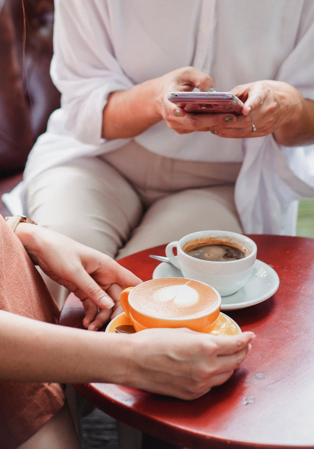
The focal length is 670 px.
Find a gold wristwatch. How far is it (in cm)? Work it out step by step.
Location: (17, 220)
Opposite edges: (6, 221), (36, 223)
Size in pixels = √((36 - 6)² + (223 - 221)²) = 30 px
True size ≈ 4.3 cm
Depth = focal length × true size / size in pixels = 670 × 4.3 / 30 = 96.0 cm
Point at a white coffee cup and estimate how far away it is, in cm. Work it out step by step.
Location: (215, 269)
Opposite edges: (165, 251), (253, 267)
Size in pixels = √((253 - 165)² + (267 - 251)²) = 89 px
True size ≈ 11.3 cm
Depth = focal length × true size / size in pixels = 670 × 11.3 / 89 = 85.1 cm
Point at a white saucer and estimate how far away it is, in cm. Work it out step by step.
Location: (245, 294)
Opposite edges: (152, 275), (276, 289)
Size in pixels = √((276 - 152)² + (289 - 275)²) = 125 px
True size ≈ 16.5 cm
Depth = focal length × true size / size in pixels = 670 × 16.5 / 125 = 88.4 cm
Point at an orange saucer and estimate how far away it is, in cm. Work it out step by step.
Location: (218, 329)
Opposite edges: (110, 322), (238, 326)
Size in pixels = √((238 - 110)² + (326 - 322)²) = 128 px
True size ≈ 14.9 cm
Depth = focal length × true size / size in pixels = 670 × 14.9 / 128 = 78.0 cm
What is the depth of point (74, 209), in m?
1.181
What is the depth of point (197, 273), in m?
0.859
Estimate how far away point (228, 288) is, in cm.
85.7
